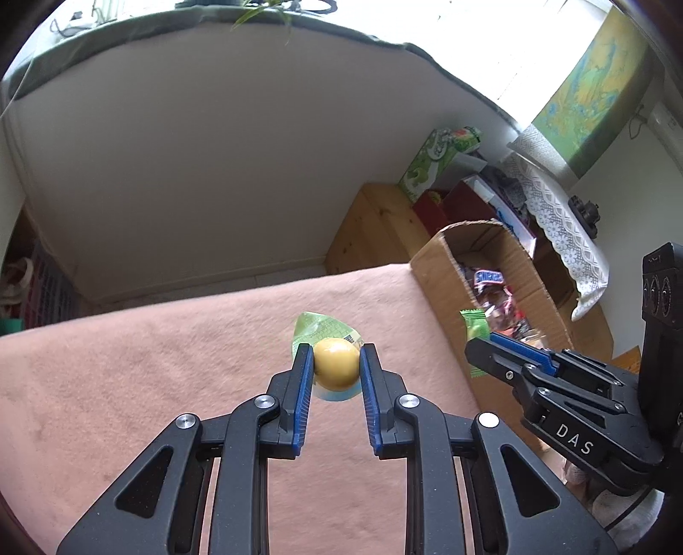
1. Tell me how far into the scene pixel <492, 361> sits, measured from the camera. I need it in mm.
approx. 133 mm
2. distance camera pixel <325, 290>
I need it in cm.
approx. 24.0 cm
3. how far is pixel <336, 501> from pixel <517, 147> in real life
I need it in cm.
approx. 122.3 cm
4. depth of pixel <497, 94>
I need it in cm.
approx. 122.3 cm
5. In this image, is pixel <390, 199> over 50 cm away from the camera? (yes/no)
yes
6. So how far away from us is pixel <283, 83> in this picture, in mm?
approx. 408 mm
